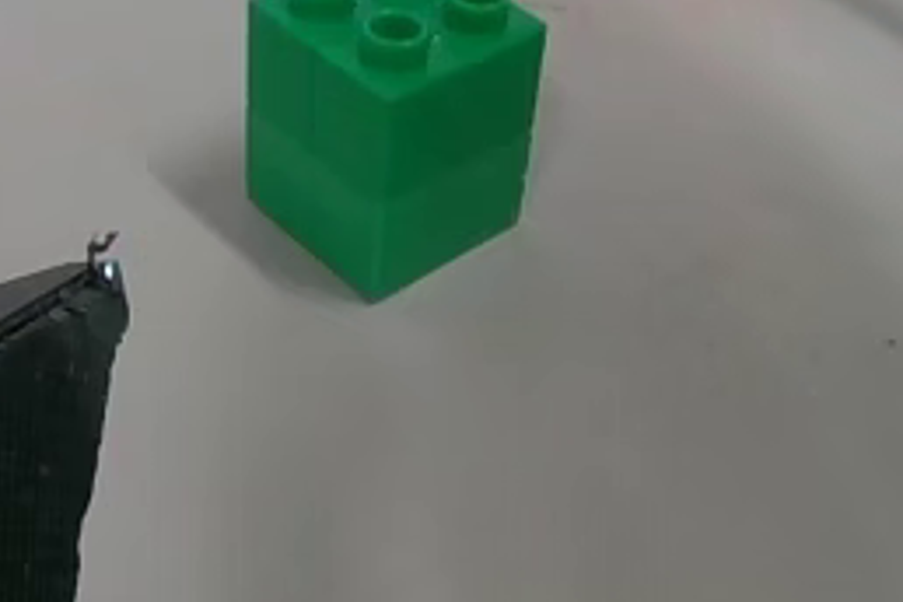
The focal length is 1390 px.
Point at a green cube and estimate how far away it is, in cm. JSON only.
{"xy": [390, 120], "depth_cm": 18.2}
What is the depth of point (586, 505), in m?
0.18
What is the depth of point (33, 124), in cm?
22.5
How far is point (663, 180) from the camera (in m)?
0.23
